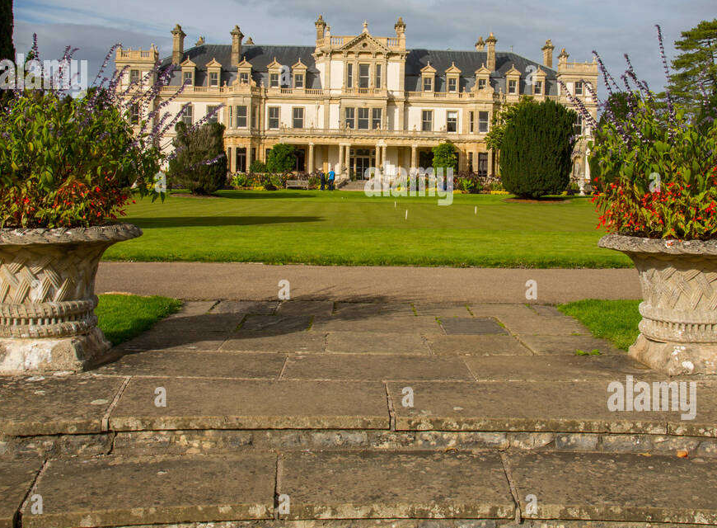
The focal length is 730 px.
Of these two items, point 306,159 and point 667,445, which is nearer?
point 667,445

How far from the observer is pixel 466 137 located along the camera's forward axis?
2354 inches

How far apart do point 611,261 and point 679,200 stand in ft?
26.8

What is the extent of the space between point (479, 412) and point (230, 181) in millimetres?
45305

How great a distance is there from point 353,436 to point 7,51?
18922mm

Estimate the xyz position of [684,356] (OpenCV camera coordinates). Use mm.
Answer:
(2243, 639, 4897)

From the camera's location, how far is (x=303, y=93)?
6058 cm

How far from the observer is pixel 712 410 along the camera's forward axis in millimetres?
4088

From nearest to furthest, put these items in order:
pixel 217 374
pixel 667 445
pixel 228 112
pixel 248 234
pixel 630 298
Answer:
1. pixel 667 445
2. pixel 217 374
3. pixel 630 298
4. pixel 248 234
5. pixel 228 112

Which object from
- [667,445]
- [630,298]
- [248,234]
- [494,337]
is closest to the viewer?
[667,445]

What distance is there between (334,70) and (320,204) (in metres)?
32.2

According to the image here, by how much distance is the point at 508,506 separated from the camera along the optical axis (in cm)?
321

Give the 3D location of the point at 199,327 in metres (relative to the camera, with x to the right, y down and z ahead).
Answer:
(-1.44, 0.57, 6.79)

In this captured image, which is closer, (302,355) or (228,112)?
(302,355)

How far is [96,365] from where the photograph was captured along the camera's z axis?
5.11m

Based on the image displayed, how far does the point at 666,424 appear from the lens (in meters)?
3.85

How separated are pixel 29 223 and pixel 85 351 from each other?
92cm

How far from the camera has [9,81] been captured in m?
5.55

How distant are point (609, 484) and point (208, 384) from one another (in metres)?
2.42

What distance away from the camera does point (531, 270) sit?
11932 millimetres

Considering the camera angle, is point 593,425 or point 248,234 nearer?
point 593,425

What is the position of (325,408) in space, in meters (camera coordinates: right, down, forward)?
(-0.17, 0.79, 4.08)

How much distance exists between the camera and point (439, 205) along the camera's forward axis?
31329 millimetres
